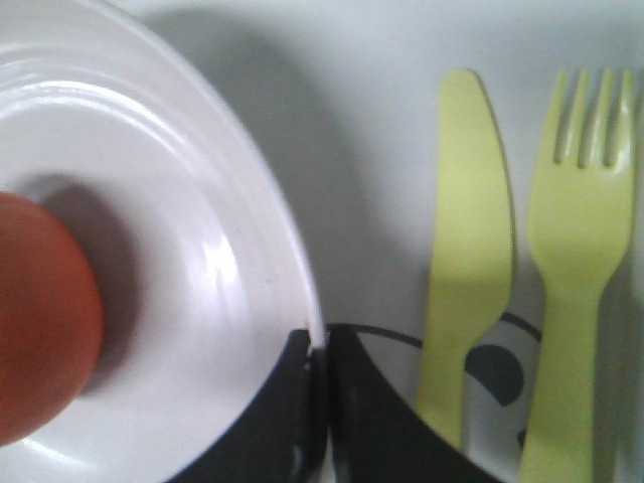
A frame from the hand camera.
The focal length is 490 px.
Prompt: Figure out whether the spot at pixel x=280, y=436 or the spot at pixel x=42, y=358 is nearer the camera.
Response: the spot at pixel x=280, y=436

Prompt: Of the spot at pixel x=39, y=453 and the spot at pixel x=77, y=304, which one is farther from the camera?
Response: the spot at pixel x=39, y=453

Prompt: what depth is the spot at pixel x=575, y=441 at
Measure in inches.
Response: 5.0 inches

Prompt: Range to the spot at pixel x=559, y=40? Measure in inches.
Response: 5.6 inches

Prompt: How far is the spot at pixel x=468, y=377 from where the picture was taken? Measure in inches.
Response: 5.6 inches

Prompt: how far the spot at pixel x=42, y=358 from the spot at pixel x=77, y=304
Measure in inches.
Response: 0.7 inches

